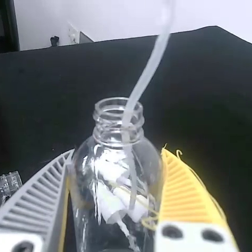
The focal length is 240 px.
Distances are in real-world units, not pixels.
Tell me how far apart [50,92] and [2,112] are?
0.087 m

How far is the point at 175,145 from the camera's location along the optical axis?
33.9 cm

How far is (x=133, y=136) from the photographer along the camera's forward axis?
104 millimetres

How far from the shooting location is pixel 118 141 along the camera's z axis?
0.105 meters

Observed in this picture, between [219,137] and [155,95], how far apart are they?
13.6 cm

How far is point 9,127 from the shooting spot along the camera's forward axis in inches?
12.40

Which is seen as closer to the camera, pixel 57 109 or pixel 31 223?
pixel 31 223

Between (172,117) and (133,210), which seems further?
(172,117)

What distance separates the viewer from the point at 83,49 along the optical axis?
560 millimetres

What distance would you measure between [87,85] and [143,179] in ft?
1.151

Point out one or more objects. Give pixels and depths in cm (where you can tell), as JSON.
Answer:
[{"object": "thin tube", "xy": [142, 83], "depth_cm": 46.9}, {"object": "upright bottle", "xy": [118, 118]}]

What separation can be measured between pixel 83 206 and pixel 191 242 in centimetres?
5.5

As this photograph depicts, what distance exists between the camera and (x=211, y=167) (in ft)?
1.032

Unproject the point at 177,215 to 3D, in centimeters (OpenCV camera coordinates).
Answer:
(1.9, 3.3, 8.9)

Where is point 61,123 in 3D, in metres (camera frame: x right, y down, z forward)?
(-0.093, -0.003, 0.338)

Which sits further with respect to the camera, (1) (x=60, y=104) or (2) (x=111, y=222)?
(1) (x=60, y=104)

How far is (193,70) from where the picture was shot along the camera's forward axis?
0.547 meters

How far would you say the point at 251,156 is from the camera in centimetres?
34.1
